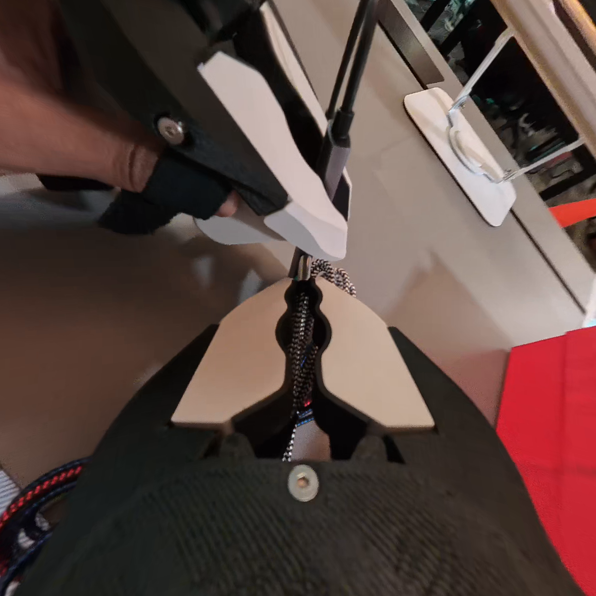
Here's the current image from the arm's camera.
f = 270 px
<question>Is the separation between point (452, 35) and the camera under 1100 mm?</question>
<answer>no</answer>
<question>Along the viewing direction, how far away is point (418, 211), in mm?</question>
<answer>301 mm</answer>
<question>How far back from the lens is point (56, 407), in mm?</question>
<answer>119 mm</answer>
